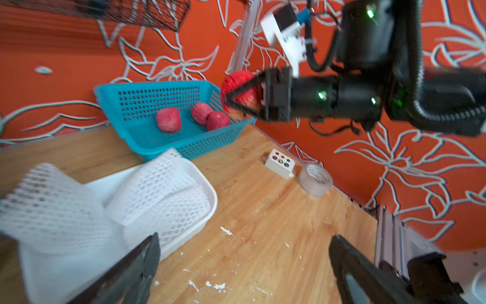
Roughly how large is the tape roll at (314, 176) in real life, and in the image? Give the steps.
Actual size ≈ 9.7 cm
Opposite edges: (306, 192), (323, 168)
Size in pixels = √((323 - 306)² + (192 - 168)²) = 29 px
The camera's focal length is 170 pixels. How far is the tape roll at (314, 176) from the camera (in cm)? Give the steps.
Distance = focal length · actual size / size in pixels = 170 · 9.7 / 29 = 56.9 cm
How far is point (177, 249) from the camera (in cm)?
30.8
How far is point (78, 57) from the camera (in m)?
0.380
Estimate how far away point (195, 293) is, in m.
0.271
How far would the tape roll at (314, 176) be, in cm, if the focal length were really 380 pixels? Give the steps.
Distance = focal length · actual size / size in pixels = 380 · 9.7 / 29 = 127.1 cm
